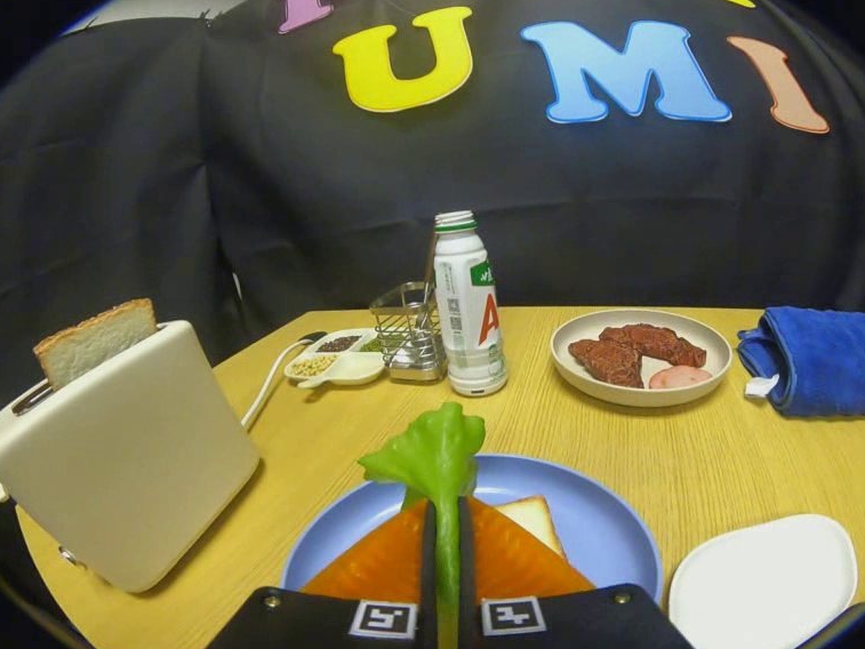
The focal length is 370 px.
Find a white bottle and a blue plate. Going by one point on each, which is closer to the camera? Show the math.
White bottle: pixel (469, 312), depth ≈ 34.8 cm
Blue plate: pixel (605, 528), depth ≈ 18.0 cm
Comparison: 18.0 < 34.8
Closer to the camera: blue plate
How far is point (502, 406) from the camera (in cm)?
36.6
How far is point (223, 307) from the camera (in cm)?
89.3
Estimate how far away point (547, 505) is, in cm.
21.1
